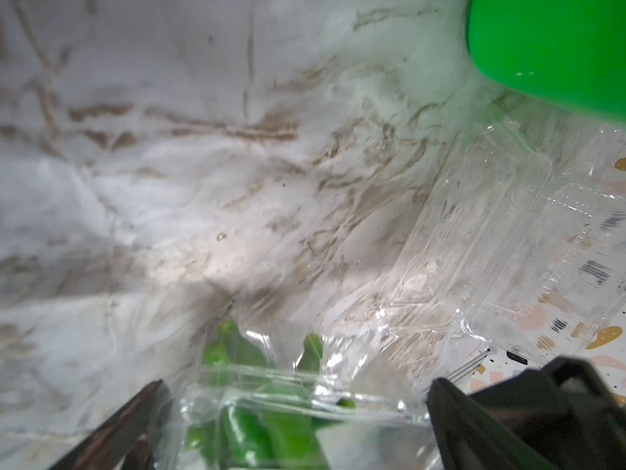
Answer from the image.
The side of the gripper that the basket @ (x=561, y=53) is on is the right.
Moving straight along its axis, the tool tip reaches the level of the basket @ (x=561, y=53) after 7 cm.
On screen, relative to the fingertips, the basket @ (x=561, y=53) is higher.
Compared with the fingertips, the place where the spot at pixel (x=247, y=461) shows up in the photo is lower.
